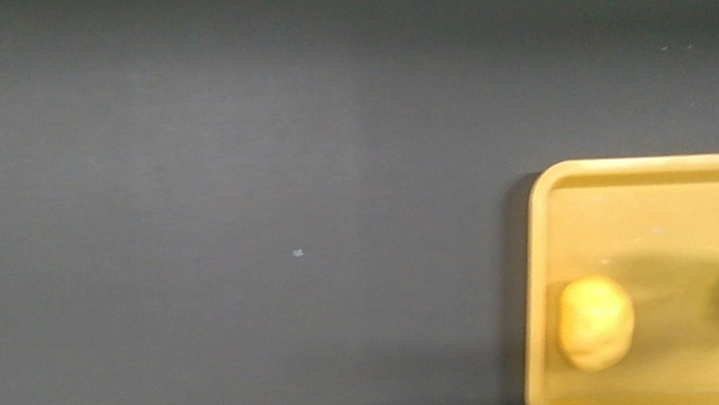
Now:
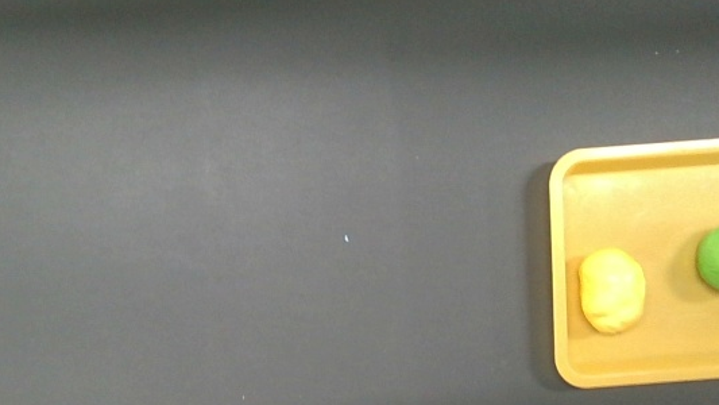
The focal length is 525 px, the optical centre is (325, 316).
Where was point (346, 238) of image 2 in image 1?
[297, 251]
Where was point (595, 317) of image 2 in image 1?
[574, 354]
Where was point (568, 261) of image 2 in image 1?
[549, 286]
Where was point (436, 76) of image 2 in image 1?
[407, 67]
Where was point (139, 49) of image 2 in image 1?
[60, 22]
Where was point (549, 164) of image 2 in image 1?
[533, 175]
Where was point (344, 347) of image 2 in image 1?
[293, 374]
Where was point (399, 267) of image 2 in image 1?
[358, 287]
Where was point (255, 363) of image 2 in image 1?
[193, 389]
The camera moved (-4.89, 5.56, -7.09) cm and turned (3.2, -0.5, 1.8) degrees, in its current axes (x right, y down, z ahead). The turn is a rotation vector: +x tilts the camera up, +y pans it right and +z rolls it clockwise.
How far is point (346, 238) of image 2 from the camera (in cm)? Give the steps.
Match in image 1: (297, 251)
Lens distortion: small
Corrected for the turn = (297, 251) rotated by (-3.2, 0.5, -1.8) degrees = (300, 281)
Disparity in x = 300 - 346 = -46 px
Pixels from centre = 300 - 325 = -25 px
Depth = (focal length * move right - pixels from centre * move ahead) / disparity = (525 * (-4.89) - (-25) * (-7.09)) / (-46) = (-2567.25 - 177.25) / (-46) = -2744.5 / (-46) = 59.7 cm
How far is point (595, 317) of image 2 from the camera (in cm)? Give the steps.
Match in image 1: (574, 354)
Lens distortion: small
Corrected for the turn = (574, 354) rotated by (-3.2, 0.5, -1.8) degrees = (583, 376)
Disparity in y = 376 - 317 = 59 px
Pixels from centre = 376 - 316 = 60 px
Depth = (focal length * move down - pixels from centre * move ahead) / disparity = (525 * 5.56 - 60 * (-7.09)) / 59 = (2919 - (-425.4)) / 59 = 3344.4 / 59 = 56.7 cm
